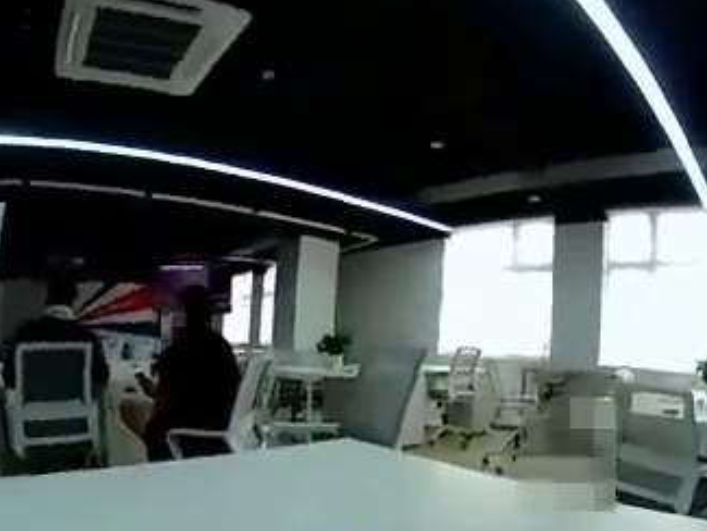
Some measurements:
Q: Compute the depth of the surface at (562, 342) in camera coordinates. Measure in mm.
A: That's 4504 millimetres.
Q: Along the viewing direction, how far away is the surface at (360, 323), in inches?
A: 250.8 inches or so.
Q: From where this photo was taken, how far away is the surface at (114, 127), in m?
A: Close to 3.216 metres.
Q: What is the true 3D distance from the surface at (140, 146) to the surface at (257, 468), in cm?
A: Just about 339.4 centimetres.
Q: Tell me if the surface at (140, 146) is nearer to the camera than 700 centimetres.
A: Yes
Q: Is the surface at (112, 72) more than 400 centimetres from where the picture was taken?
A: No
